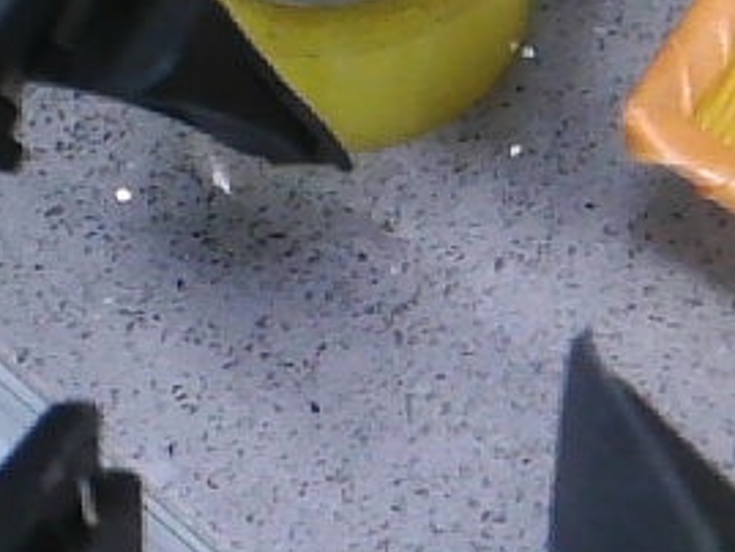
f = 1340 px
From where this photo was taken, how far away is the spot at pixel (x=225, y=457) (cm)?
Roughly 31.9 cm.
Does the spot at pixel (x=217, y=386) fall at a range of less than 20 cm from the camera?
no
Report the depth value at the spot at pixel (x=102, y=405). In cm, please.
It's roughly 32.5 cm from the lens.
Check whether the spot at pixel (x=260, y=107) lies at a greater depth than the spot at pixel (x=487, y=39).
no
